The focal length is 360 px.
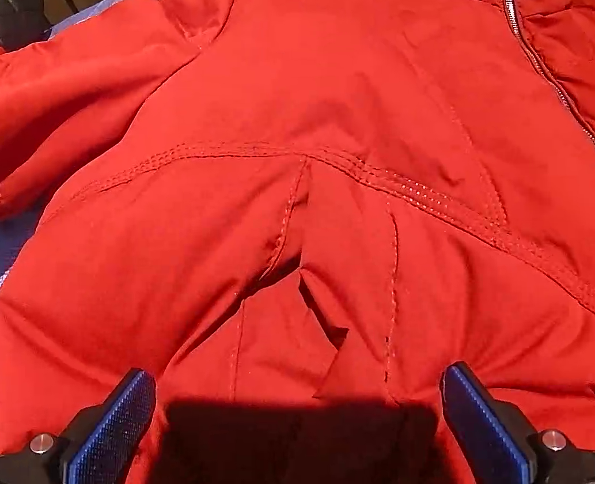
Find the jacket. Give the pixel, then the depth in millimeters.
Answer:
(356,137), 131 millimeters

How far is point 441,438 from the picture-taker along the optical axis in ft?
0.314

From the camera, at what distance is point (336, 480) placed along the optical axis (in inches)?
3.57

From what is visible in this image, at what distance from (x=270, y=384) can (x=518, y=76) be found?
0.200 metres

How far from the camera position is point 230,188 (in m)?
0.117

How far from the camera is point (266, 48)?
0.503 feet

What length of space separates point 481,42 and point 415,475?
22.5 centimetres

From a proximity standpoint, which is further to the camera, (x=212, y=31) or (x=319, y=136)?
(x=212, y=31)

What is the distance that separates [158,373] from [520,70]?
0.238 m

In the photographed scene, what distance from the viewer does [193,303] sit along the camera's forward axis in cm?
11.1

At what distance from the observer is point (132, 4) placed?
184 mm

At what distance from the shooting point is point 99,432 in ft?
0.223

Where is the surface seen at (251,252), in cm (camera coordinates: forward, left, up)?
(11.3, 1.5, -0.3)

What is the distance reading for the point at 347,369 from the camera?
4.07 inches

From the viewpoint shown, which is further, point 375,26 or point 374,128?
point 375,26

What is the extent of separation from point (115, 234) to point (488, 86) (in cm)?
18.0

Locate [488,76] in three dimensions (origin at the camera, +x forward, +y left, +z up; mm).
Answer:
(151, -99, 88)

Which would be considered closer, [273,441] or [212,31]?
[273,441]
